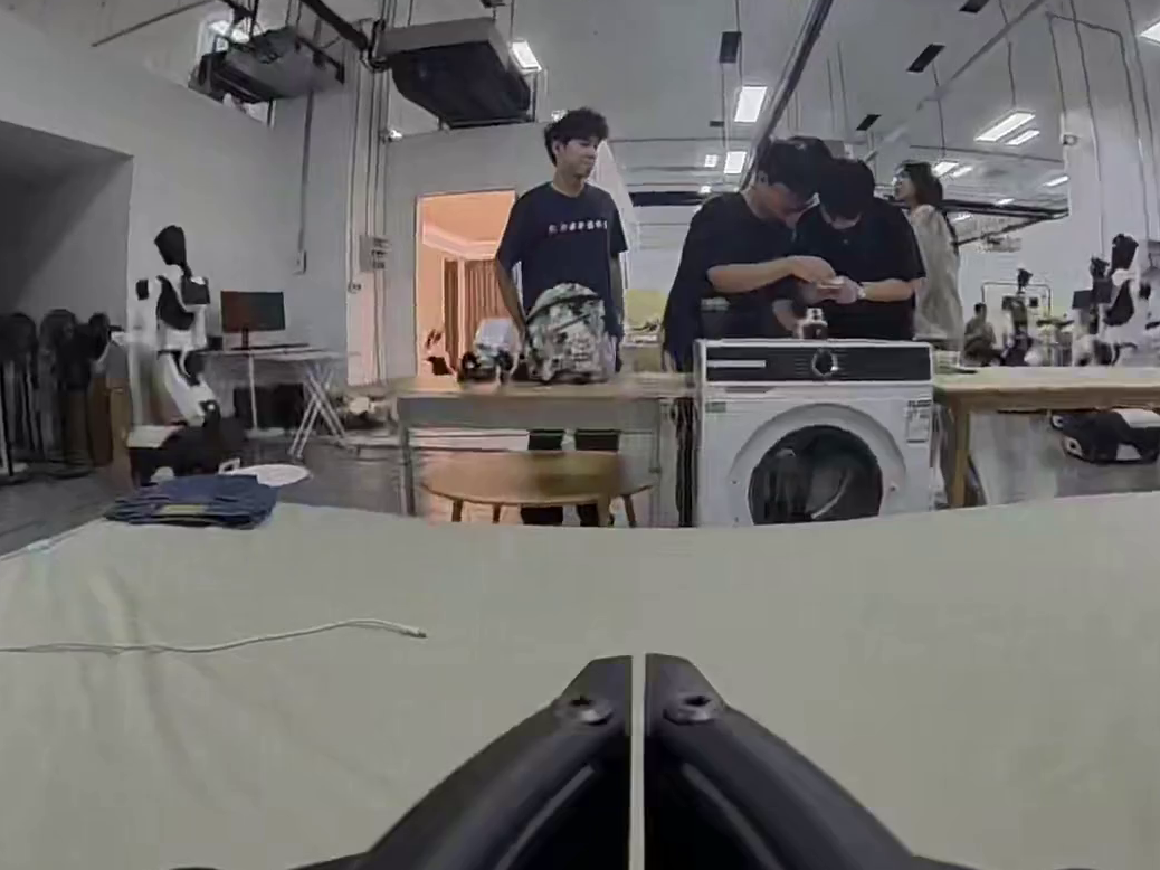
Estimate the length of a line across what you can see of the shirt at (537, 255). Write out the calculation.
Actual size: about 44.3 cm
Edge pixels: (496, 253), (611, 261)
Size in pixels = sqrt((611 - 496)^2 + (261 - 253)^2) = 115 px
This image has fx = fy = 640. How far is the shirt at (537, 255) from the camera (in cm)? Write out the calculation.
Distance from the camera = focal length * actual size / size in pixels = 640 * 44.3 / 115 = 246.5 cm
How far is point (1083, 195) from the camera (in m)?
5.474
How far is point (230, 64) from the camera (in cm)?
454.2
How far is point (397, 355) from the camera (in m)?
6.508
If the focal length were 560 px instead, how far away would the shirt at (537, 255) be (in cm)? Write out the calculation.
Distance from the camera = focal length * actual size / size in pixels = 560 * 44.3 / 115 = 215.7 cm
